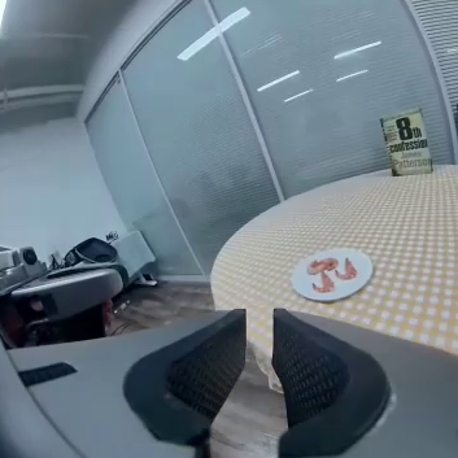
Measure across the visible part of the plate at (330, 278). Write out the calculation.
True size ≈ 15.3 cm
Edge pixels: (291, 282), (373, 266)
Size in the image = sqrt((373 - 291)^2 + (282 - 266)^2) = 84 px
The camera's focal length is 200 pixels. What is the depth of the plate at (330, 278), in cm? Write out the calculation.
Distance = focal length * true size / size in the image = 200 * 15.3 / 84 = 36.4 cm
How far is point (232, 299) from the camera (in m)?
0.394
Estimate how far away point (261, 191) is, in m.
1.346
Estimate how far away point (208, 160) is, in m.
1.418
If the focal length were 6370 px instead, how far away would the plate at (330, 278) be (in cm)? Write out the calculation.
Distance = focal length * true size / size in the image = 6370 * 15.3 / 84 = 1160.2 cm
